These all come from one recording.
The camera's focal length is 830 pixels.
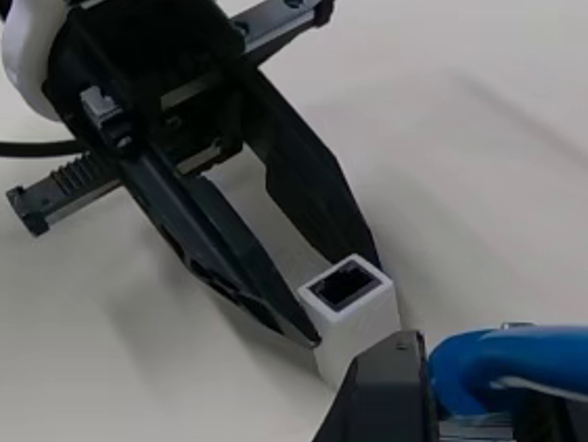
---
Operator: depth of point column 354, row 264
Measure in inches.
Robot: 8.2 in.
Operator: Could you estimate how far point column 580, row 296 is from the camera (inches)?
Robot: 8.8 in.
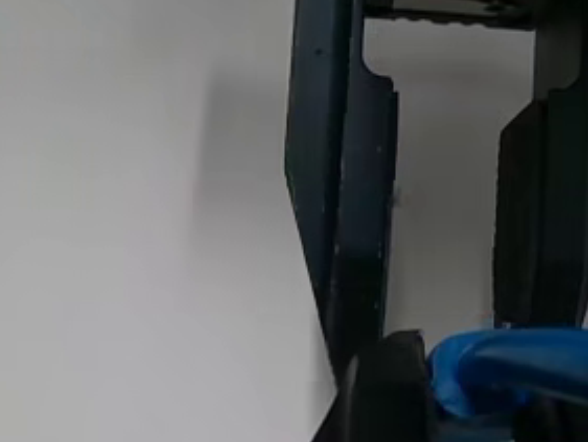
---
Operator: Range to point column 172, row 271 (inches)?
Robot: 6.2 in.
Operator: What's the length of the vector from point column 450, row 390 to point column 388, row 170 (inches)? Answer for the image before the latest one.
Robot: 8.1 in.
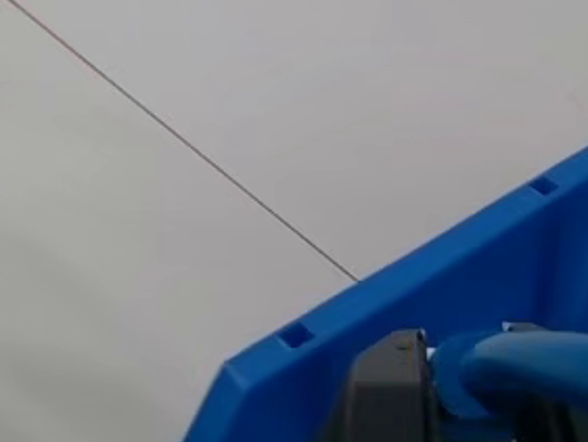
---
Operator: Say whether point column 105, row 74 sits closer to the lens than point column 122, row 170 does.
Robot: No.
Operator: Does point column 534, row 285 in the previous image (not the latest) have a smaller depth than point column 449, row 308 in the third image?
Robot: Yes.
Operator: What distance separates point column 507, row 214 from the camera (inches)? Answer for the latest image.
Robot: 8.7 in.
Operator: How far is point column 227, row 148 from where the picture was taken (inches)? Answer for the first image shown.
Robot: 9.8 in.
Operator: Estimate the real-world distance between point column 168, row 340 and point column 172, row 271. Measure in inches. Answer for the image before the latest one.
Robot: 0.6 in.
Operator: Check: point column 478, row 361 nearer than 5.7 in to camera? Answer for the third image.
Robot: Yes.
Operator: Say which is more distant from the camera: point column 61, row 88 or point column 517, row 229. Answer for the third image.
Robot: Point column 61, row 88.
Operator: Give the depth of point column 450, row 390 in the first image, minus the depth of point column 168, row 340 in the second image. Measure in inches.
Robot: -2.6 in.
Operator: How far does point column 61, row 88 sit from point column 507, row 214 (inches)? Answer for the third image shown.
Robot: 11.6 in.
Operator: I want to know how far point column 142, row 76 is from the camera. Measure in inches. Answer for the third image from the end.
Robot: 8.6 in.
